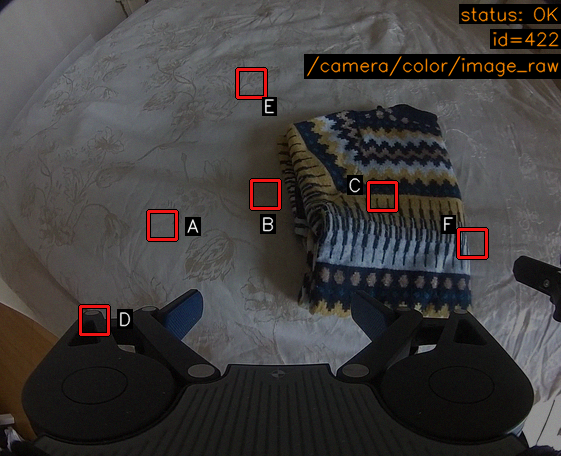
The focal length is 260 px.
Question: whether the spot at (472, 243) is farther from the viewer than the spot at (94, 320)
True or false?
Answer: true

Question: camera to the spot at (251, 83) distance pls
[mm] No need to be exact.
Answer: 372 mm

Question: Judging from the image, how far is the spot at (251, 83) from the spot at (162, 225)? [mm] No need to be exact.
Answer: 271 mm

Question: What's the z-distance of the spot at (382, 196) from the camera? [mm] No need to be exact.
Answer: 258 mm

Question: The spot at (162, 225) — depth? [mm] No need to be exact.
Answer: 271 mm

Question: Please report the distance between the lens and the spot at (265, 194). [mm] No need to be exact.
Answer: 295 mm

